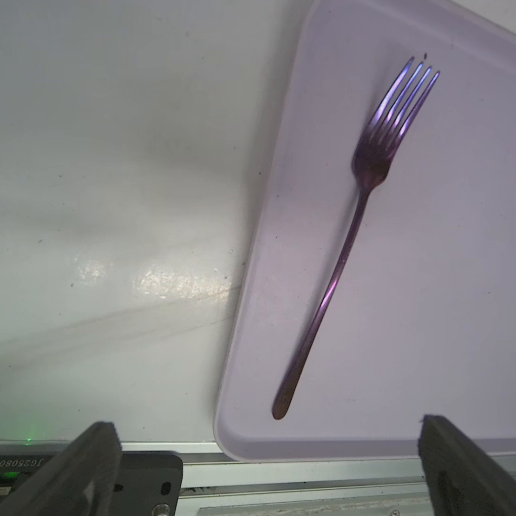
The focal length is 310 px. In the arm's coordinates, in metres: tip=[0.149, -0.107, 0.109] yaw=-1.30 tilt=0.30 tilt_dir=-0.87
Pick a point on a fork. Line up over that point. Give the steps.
Fork: pixel (385, 129)
Spot straight below the gripper: (204, 288)
Offset right in the picture: about 0.103 m
Offset up in the picture: about 0.083 m
Picture right, in the arm's axes = (cos(yaw), sin(yaw)) = (cos(-1.30), sin(-1.30)) = (0.267, -0.964)
Picture up, in the arm's axes = (-sin(yaw), cos(yaw)) = (0.964, 0.267)
Move = offset right * picture right + offset up * picture up = 0.103 * (0.267, -0.964) + 0.083 * (0.964, 0.267) = (0.108, -0.077) m
Goal = tip + move = (0.149, -0.107) + (0.108, -0.077) = (0.257, -0.184) m
Length of the move = sqrt(0.108^2 + (-0.077)^2) = 0.133 m
Lined up before the move (within 0.02 m)? 0.133 >= 0.02, so no
